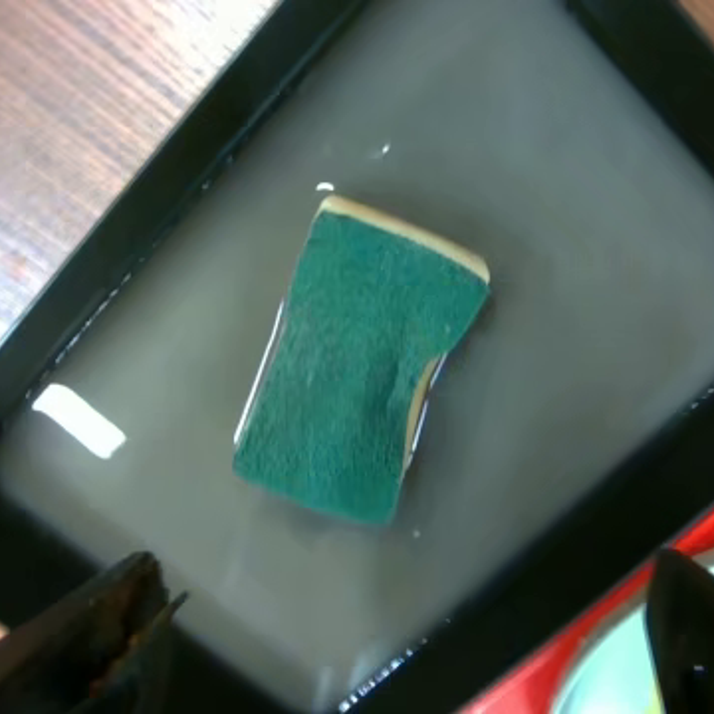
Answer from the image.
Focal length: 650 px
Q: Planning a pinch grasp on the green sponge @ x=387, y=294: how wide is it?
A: About 50 millimeters.
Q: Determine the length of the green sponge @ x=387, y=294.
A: About 91 millimeters.
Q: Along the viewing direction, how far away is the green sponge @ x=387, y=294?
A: About 185 millimeters.
